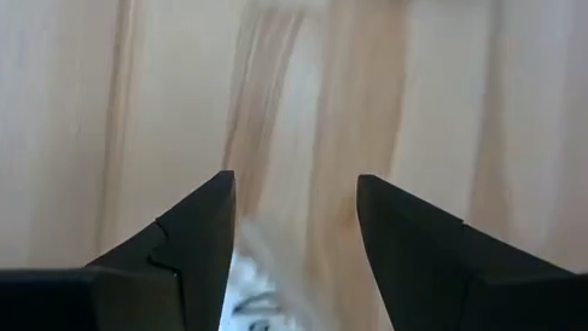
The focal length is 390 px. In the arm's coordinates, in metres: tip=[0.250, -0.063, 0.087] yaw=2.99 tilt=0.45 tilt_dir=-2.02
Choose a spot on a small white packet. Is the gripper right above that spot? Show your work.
Small white packet: pixel (257, 298)
Going straight down, the gripper lands at: (261, 173)
Gap right in the picture ≈ -0.003 m
Gap up in the picture ≈ -0.056 m
Picture right, in the arm's axes = (cos(yaw), sin(yaw)) = (cos(2.99), sin(2.99)) = (-0.989, 0.151)
Picture up, in the arm's axes = (-sin(yaw), cos(yaw)) = (-0.151, -0.989)
Move = gap right × picture right + gap up × picture up = -0.003 × (-0.989, 0.151) + (-0.056) × (-0.151, -0.989) = (0.011, 0.055) m
New position = tip + move = (0.250, -0.063) + (0.011, 0.055) = (0.261, -0.008) m
Length of the move = √(0.011² + 0.055²) = 0.056 m
Lined up (within 0.02 m)? 0.056 ≥ 0.02, so no
